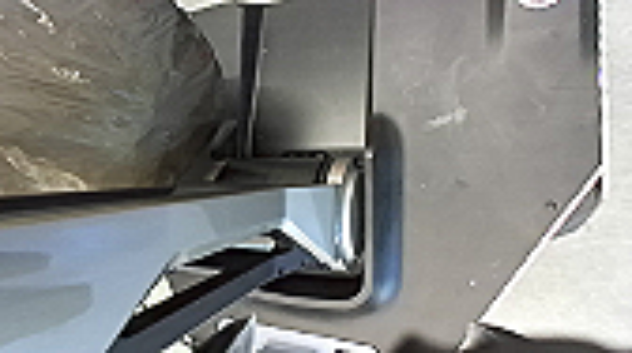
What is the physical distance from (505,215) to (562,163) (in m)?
0.072

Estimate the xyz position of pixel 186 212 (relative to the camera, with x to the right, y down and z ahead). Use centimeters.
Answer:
(-6.5, 1.8, 17.2)

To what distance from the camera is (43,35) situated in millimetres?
247

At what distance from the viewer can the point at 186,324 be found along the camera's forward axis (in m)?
0.191

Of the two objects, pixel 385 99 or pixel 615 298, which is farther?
pixel 615 298

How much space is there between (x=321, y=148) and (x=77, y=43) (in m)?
0.278

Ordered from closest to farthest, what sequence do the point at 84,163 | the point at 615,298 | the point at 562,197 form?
1. the point at 84,163
2. the point at 562,197
3. the point at 615,298

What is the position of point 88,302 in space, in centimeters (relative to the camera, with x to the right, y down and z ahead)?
(-8.8, 4.9, 13.2)

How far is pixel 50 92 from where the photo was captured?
255mm

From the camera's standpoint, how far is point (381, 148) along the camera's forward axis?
15.05 inches

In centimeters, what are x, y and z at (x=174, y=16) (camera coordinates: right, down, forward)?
(-12.7, -14.6, 30.9)

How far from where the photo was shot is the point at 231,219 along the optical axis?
20.2 centimetres

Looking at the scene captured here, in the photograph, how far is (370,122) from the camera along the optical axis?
39.1cm

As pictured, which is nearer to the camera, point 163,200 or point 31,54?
point 163,200

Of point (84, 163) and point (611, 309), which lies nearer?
point (84, 163)

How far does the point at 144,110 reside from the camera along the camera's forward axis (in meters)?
0.303

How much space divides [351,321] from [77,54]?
0.362 meters

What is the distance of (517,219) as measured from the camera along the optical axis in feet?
1.100

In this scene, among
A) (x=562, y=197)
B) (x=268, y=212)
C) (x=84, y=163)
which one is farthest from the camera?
(x=562, y=197)

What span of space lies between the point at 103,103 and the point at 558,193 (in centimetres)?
41.6

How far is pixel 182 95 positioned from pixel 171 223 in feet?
0.707

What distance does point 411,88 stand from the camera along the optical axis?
0.380 metres

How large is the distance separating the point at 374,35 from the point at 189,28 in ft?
0.678
